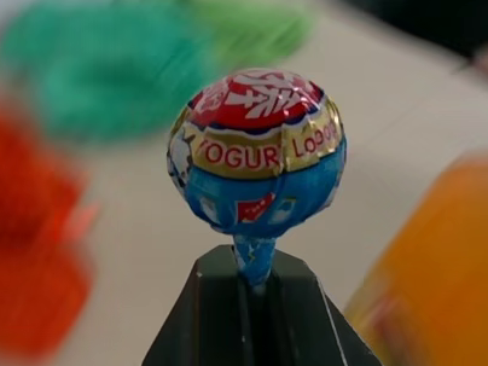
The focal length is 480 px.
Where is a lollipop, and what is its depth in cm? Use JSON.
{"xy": [255, 156], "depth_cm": 7.0}
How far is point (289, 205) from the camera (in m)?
0.072
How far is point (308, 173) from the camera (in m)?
0.071
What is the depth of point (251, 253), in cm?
7.6
